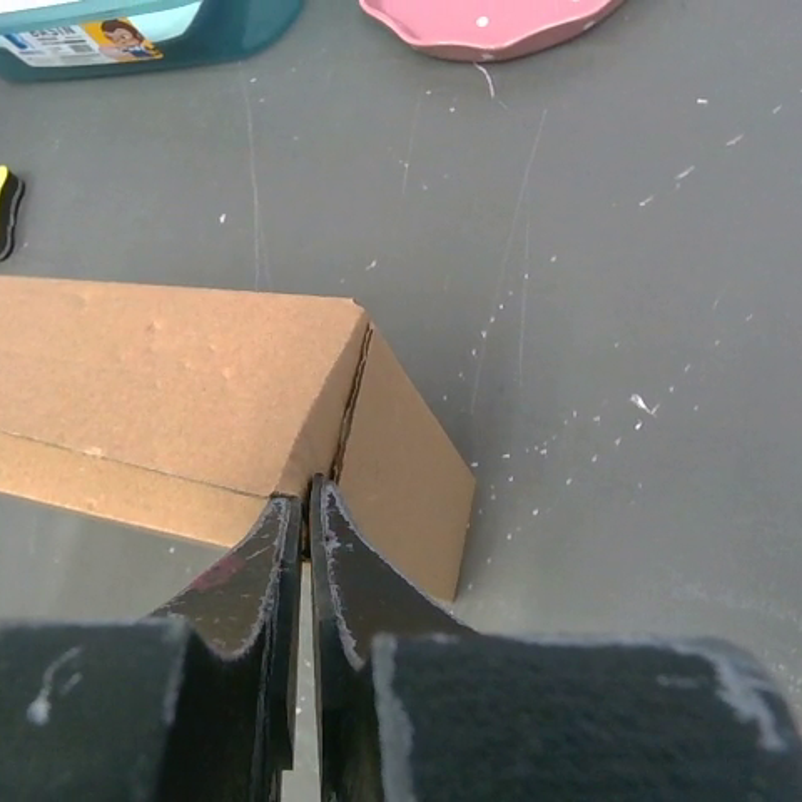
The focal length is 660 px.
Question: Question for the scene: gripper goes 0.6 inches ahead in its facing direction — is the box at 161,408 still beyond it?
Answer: yes

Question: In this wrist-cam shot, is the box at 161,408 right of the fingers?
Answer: no

